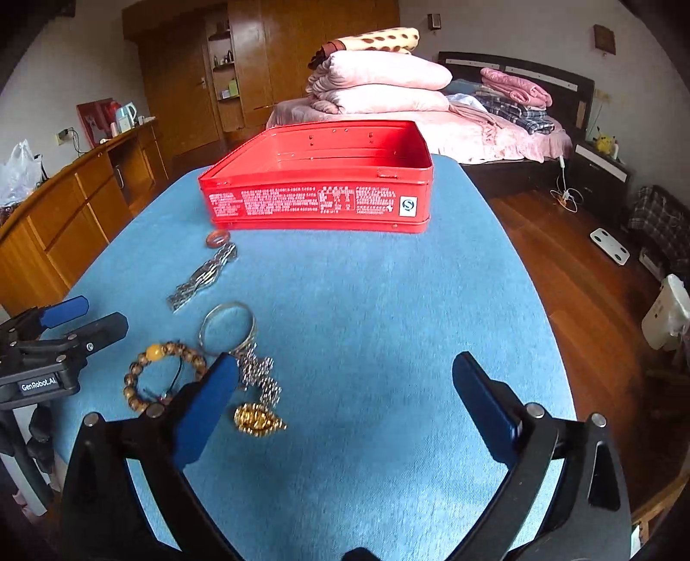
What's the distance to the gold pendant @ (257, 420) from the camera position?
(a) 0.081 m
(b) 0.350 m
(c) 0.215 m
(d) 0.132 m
d
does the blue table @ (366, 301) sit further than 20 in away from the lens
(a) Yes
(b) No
b
